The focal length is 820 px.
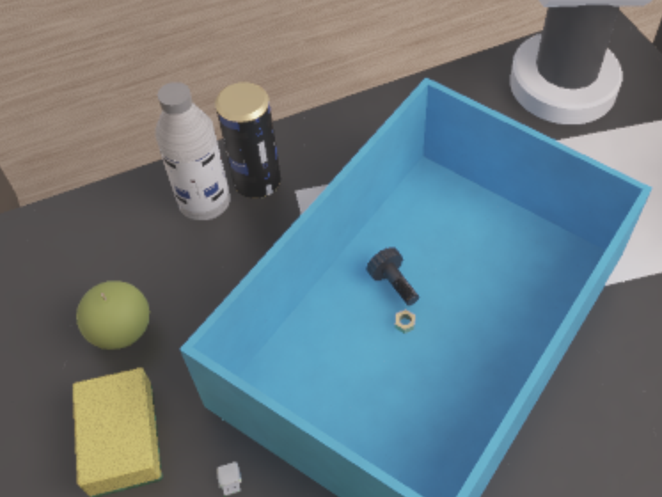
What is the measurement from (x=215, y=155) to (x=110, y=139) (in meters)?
1.474

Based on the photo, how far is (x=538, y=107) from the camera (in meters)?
0.963

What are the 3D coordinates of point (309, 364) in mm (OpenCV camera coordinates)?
(-20, 113, 811)

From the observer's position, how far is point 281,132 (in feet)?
3.224

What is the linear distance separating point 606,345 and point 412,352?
196 millimetres

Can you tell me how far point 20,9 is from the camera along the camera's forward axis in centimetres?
253.7

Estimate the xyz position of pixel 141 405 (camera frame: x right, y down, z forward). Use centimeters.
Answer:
(-16.7, 13.9, 75.9)

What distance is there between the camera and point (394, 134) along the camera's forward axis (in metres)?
0.842

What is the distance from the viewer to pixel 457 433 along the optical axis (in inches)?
30.05

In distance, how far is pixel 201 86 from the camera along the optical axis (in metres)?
2.338

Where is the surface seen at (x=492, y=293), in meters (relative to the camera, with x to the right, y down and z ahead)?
(0.168, 0.047, 0.844)

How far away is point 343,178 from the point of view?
78.7 centimetres

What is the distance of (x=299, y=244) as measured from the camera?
775 mm

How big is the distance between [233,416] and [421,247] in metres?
0.268

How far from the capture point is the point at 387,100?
3.297 feet
